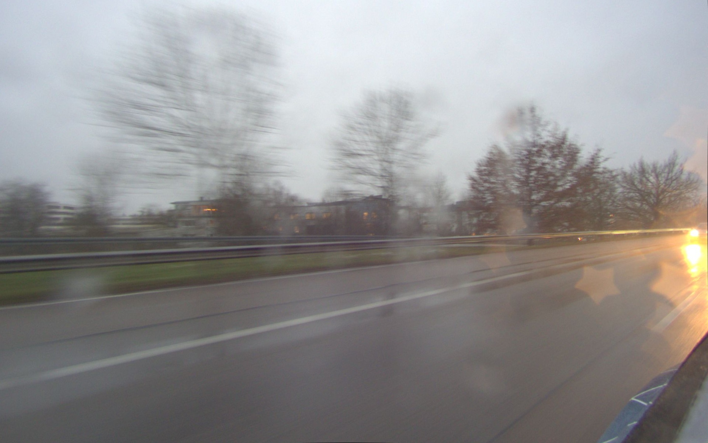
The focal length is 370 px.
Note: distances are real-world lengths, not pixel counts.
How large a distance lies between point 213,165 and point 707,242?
33.1 metres

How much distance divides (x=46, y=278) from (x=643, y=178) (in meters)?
62.4

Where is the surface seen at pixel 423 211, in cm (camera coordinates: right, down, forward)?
(1092, -82, 5353)

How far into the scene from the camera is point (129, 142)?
11215mm

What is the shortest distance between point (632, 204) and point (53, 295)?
63.1m

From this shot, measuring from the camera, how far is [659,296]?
23.4 ft

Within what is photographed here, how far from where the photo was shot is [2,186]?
177ft

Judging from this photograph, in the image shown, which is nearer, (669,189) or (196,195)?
(196,195)

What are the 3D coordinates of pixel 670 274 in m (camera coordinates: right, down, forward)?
(8.75, 1.50, 9.98)

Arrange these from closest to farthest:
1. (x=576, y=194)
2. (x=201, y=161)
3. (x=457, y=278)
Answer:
(x=457, y=278) < (x=201, y=161) < (x=576, y=194)

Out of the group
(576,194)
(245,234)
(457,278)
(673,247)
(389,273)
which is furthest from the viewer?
(576,194)

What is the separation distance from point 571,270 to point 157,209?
2657 centimetres

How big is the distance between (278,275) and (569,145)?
113 feet

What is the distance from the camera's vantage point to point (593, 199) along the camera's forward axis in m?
38.7

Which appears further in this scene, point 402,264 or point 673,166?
point 673,166

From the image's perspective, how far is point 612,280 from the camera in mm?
8926

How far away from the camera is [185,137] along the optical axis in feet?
35.6

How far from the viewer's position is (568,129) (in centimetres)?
3140

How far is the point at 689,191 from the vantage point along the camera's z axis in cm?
5245

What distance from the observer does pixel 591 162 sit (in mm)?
34373

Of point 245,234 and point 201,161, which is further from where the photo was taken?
point 245,234

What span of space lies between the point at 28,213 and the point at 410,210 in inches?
2060

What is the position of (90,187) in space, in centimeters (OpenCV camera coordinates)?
(-1531, -171, 2165)
